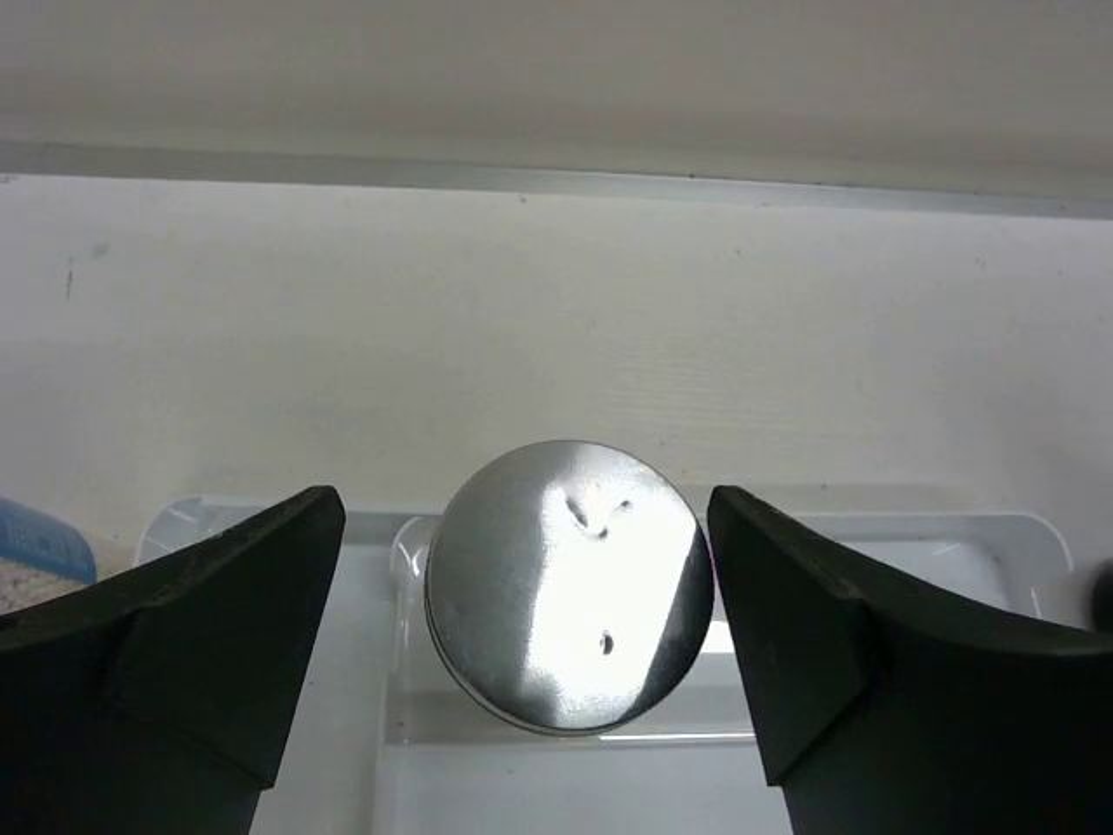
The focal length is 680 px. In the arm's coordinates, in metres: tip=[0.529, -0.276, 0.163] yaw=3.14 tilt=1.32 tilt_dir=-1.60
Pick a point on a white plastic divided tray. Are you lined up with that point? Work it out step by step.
White plastic divided tray: pixel (392, 752)
Spot straight below the gripper: (521, 502)
Offset right in the picture: about -0.040 m
Offset up in the picture: about -0.052 m
Picture right, in the arm's axes = (cos(yaw), sin(yaw)) = (cos(3.14), sin(3.14)) = (-1.000, 0.002)
Picture up, in the arm's axes = (-sin(yaw), cos(yaw)) = (-0.002, -1.000)
Move = offset right * picture right + offset up * picture up = -0.040 * (-1.000, 0.002) + (-0.052) * (-0.002, -1.000) = (0.040, 0.052) m
New position = tip + move = (0.529, -0.276) + (0.040, 0.052) = (0.569, -0.224) m
Distance to move = sqrt(0.040^2 + 0.052^2) = 0.066 m
Lined up (within 0.02 m)? 0.066 >= 0.02, so no
